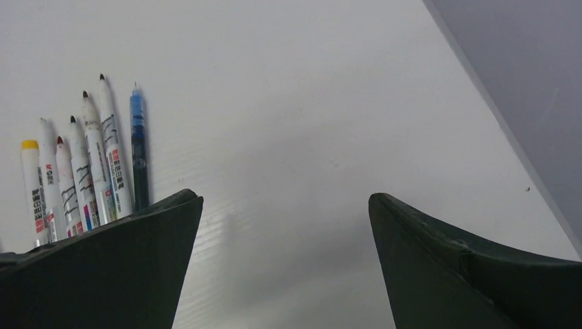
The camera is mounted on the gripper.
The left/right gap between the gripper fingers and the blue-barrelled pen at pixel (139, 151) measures 11 centimetres left.
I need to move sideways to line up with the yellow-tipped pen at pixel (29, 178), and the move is 18 centimetres left.
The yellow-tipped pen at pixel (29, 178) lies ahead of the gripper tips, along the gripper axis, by 4 centimetres.
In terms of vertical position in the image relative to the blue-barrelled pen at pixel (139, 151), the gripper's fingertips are further down.
